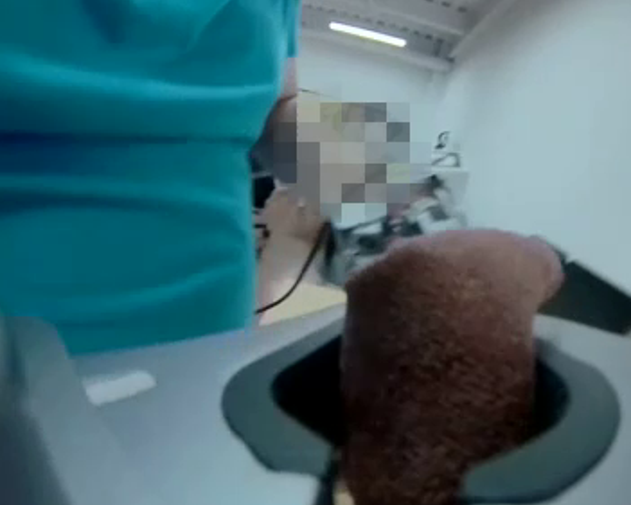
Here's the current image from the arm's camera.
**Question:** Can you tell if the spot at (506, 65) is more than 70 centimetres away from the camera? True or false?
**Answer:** True

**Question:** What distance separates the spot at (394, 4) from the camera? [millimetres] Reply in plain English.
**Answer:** From the viewpoint of this photo, the spot at (394, 4) is 2443 millimetres away.

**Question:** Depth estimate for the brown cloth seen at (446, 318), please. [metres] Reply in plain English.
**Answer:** The brown cloth seen at (446, 318) lies at roughly 0.061 metres from the camera.

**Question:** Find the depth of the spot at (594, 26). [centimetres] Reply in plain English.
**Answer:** Measured from the camera, the spot at (594, 26) is 54.1 centimetres away.

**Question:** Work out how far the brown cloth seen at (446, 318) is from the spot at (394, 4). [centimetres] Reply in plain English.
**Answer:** Straight-line distance, the brown cloth seen at (446, 318) to the spot at (394, 4): 397.5 centimetres.

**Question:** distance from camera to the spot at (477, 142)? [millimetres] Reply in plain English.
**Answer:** The distance from the camera to the spot at (477, 142) is 1987 millimetres.

